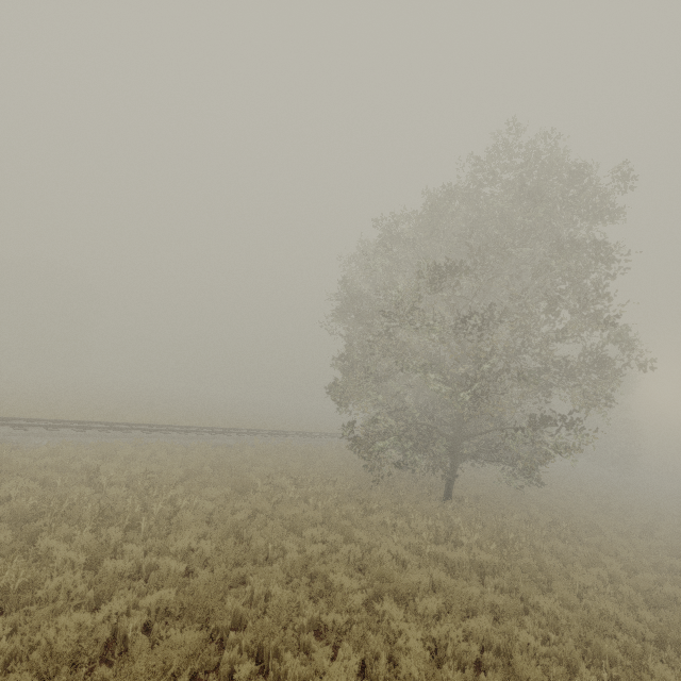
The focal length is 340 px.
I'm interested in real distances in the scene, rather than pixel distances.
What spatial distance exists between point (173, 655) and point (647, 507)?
33.2m

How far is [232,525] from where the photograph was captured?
31.5 feet

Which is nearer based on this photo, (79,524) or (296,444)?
(79,524)

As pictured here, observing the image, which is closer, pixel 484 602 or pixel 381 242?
pixel 484 602

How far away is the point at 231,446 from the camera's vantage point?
71.4ft

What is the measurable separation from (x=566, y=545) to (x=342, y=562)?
33.2 ft

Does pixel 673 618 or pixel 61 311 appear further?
pixel 61 311

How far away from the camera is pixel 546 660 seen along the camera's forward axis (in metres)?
6.71

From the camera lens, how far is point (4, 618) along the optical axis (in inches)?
204

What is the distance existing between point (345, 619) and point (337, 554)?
2596 millimetres

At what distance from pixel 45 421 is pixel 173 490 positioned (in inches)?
438

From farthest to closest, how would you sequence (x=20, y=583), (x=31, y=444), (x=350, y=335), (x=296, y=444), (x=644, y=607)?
(x=296, y=444) → (x=350, y=335) → (x=31, y=444) → (x=644, y=607) → (x=20, y=583)

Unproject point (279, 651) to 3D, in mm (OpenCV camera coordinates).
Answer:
(-1018, 5181, 5668)

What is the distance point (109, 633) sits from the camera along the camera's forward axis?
206 inches

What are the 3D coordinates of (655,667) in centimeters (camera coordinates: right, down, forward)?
(589, 611, 636)

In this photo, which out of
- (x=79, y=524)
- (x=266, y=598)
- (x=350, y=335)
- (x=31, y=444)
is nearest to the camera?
(x=266, y=598)

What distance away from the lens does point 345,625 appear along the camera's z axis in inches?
260

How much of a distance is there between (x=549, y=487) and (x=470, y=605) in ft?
73.9

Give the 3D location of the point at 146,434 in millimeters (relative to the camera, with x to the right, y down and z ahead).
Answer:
(-10800, 5237, 18938)
